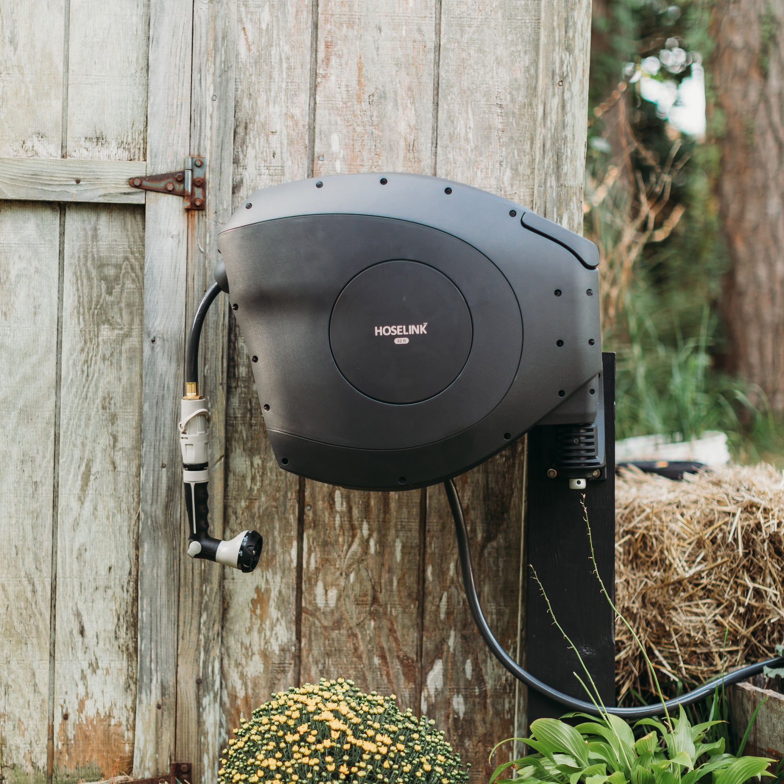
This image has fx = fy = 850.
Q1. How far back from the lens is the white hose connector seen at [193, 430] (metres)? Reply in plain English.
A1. The depth of the white hose connector seen at [193, 430] is 1.195 m.

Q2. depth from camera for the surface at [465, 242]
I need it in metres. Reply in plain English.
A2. From where the picture was taken, the surface at [465, 242] is about 1.061 m away.

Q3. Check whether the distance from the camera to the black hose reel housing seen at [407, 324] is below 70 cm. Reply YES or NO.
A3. NO

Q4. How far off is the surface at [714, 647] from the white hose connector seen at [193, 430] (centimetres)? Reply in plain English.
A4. The distance of the white hose connector seen at [193, 430] from the surface at [714, 647] is about 91.4 cm.

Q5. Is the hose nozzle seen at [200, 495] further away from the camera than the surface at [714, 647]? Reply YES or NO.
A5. NO

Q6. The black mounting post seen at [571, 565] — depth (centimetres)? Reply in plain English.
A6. Along the camera's viewing axis, the black mounting post seen at [571, 565] is 123.6 cm out.

